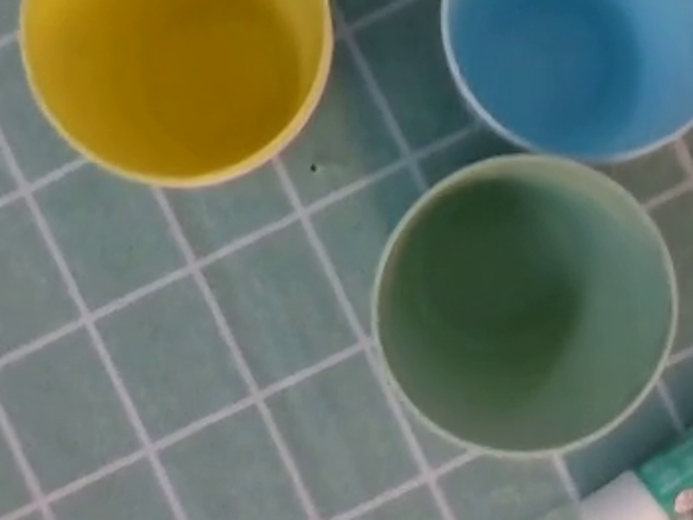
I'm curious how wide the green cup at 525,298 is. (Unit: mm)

80 millimeters

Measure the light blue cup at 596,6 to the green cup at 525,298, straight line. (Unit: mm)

93 millimeters

